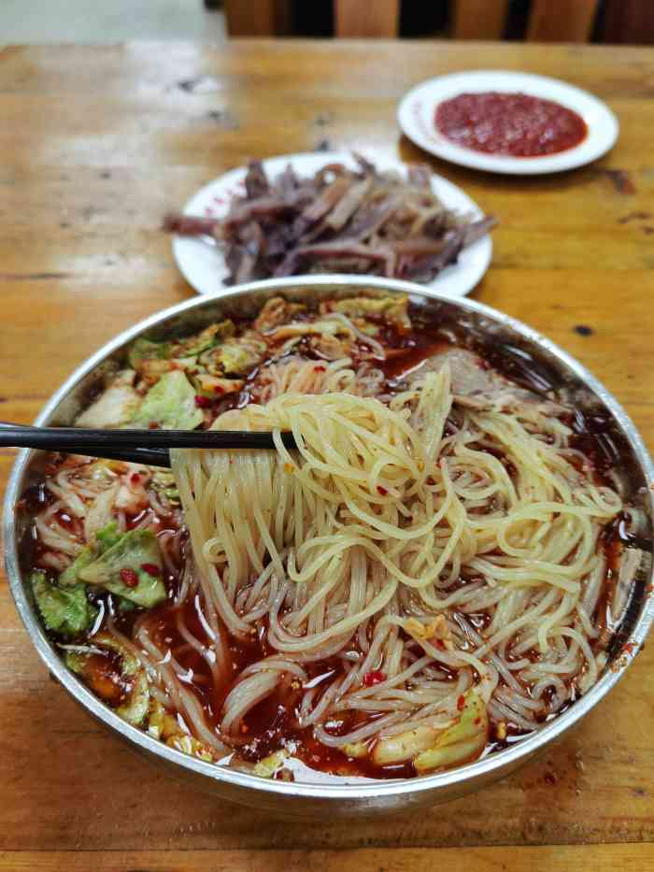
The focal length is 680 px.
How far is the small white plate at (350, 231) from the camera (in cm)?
43.9
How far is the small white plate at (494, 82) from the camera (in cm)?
54.1
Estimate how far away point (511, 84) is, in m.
0.531
